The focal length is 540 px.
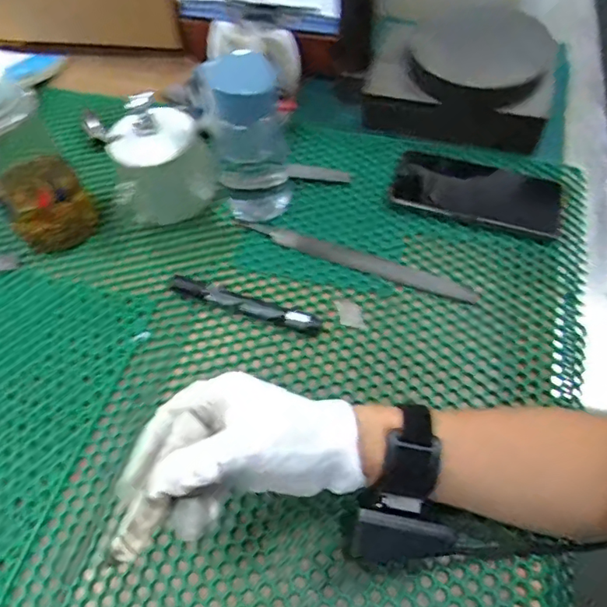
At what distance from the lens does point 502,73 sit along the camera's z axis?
65.1 centimetres

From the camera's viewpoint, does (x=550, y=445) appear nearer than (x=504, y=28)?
Yes

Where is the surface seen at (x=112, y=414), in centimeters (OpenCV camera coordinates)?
(-15.5, 9.0, 43.9)

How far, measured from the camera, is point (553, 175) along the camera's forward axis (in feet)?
1.83

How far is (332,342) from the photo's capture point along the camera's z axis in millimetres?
476

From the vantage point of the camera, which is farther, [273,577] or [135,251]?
[135,251]

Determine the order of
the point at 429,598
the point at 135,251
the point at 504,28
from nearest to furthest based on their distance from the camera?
1. the point at 429,598
2. the point at 135,251
3. the point at 504,28

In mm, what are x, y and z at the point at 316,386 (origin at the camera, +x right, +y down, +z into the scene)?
(11, 69, 452)

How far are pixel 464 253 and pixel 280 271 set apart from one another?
17.7 centimetres

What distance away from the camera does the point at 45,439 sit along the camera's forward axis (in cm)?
42.8

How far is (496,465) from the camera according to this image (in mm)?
346

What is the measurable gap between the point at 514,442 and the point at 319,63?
0.47 metres

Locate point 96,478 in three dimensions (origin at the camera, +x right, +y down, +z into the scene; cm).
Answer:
(-16.0, 13.5, 41.5)

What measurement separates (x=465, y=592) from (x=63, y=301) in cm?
40.9

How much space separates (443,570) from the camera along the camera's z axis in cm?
37.3

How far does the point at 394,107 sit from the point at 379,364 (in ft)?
0.97

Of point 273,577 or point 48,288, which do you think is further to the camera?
point 48,288

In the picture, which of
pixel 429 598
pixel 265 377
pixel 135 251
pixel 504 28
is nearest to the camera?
pixel 429 598

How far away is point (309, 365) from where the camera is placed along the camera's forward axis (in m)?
0.46

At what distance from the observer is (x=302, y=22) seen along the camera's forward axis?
621 mm

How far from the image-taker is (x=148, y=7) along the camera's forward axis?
647mm

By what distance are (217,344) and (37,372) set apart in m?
0.15

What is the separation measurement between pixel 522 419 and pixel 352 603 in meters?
0.17
